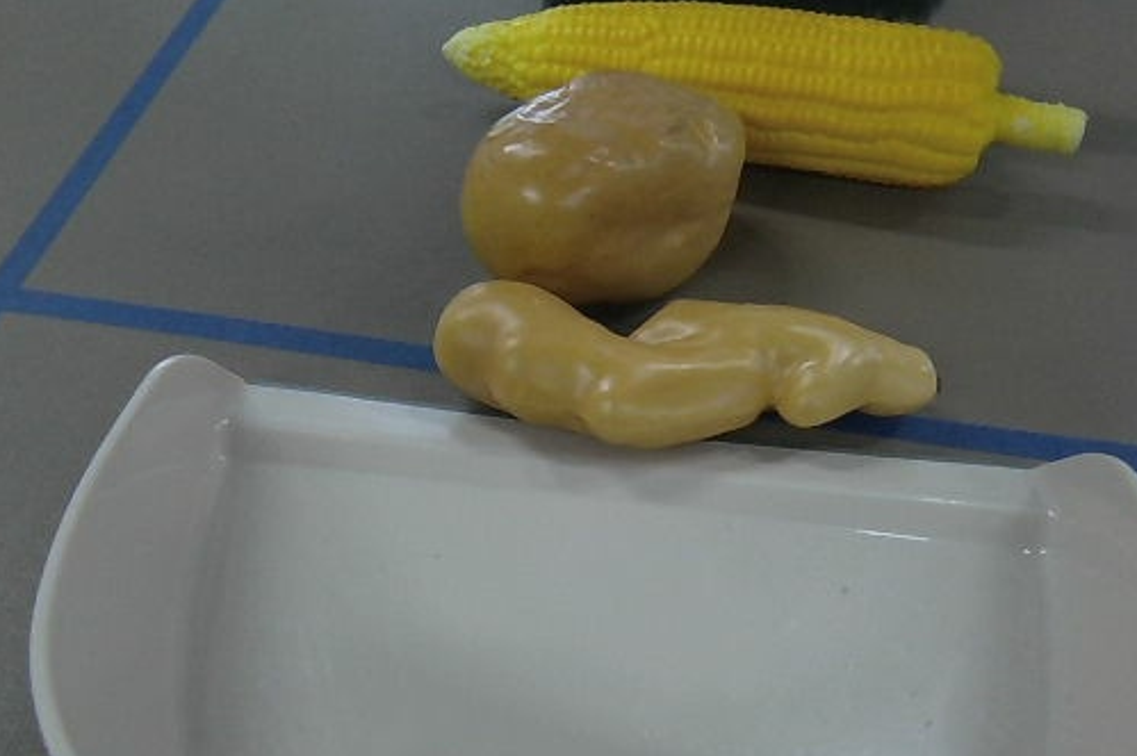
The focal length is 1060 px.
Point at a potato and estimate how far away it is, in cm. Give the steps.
Pixel: (600, 192)
Endpoints: (480, 145), (726, 227)
Size in pixels = √((726 - 480)² + (227 - 145)²) = 259 px
Real size ≈ 7.5 cm
Depth = focal length × real size / size in pixels = 1060 × 7.5 / 259 = 30.7 cm
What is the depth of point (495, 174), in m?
0.284
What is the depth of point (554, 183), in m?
0.280
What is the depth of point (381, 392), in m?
0.296
